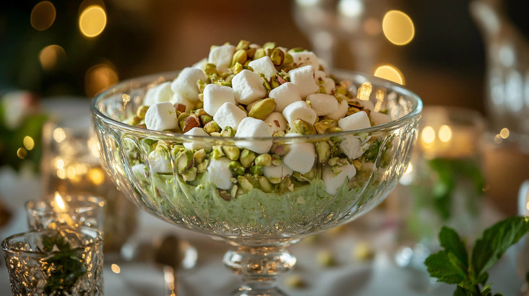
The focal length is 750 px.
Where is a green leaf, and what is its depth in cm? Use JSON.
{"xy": [453, 245], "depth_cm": 50.8}
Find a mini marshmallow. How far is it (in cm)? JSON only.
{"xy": [300, 155], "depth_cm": 42.2}
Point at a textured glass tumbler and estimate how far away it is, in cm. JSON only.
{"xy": [66, 212], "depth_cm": 56.3}
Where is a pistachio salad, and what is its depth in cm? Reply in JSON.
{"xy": [267, 116], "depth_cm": 46.6}
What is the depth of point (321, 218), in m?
0.460
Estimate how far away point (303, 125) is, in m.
0.441
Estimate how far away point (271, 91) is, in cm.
46.8
